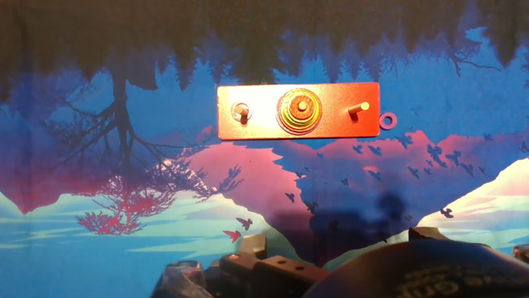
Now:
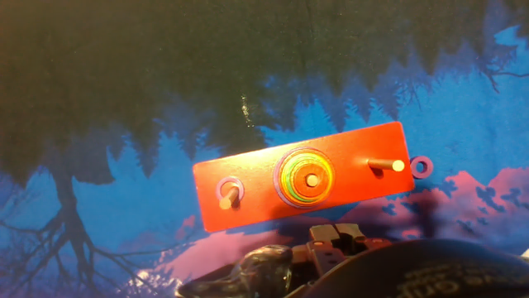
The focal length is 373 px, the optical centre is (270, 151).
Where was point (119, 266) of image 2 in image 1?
[150, 152]
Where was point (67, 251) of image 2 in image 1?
[113, 134]
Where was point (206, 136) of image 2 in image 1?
[230, 68]
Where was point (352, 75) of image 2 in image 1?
[350, 42]
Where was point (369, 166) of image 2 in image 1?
[349, 112]
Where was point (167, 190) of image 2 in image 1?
[195, 103]
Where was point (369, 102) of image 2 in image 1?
[359, 65]
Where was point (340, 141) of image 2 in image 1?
[331, 89]
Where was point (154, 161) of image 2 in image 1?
[189, 80]
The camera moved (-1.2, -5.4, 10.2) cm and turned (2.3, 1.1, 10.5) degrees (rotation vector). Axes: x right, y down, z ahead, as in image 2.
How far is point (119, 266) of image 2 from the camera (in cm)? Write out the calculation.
In image 1: (150, 152)
Lens distortion: small
Without the rotation = (150, 152) rotated by (-2.3, -1.1, -10.5) degrees = (145, 190)
Disparity in y = 190 − 266 = -76 px
Pixels from centre = 190 − 151 = 39 px
Depth = (focal length × move down − pixels from centre × move ahead) / disparity = (373 × (-5.4) − 39 × 10.2) / (-76) = (-2014.2 − 397.8) / (-76) = -2412 / (-76) = 31.7 cm
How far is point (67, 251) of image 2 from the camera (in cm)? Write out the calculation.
In image 1: (113, 134)
Lens distortion: small
Without the rotation = (113, 134) rotated by (-2.3, -1.1, -10.5) degrees = (105, 179)
Disparity in y = 179 − 251 = -72 px
Pixels from centre = 179 − 151 = 28 px
Depth = (focal length × move down − pixels from centre × move ahead) / disparity = (373 × (-5.4) − 28 × 10.2) / (-72) = (-2014.2 − 285.6) / (-72) = -2299.8 / (-72) = 31.9 cm
